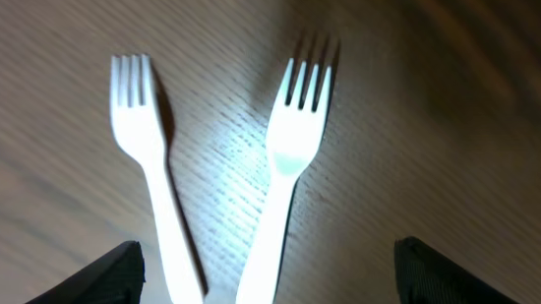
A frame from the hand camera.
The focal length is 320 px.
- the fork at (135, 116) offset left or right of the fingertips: Left 69 mm.
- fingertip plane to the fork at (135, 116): 72 mm.
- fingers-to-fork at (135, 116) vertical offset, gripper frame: Up 15 mm.
